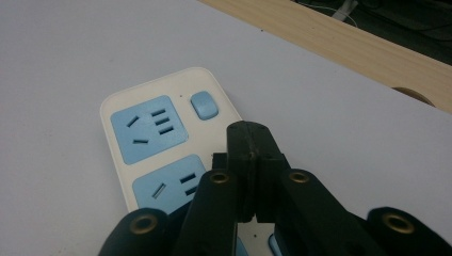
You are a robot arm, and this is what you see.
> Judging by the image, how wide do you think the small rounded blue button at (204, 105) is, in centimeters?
About 1.3 cm.
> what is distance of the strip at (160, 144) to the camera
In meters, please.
0.119 m from the camera.
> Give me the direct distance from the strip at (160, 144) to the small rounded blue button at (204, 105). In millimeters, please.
~32 mm
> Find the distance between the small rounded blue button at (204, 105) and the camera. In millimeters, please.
130 mm from the camera.
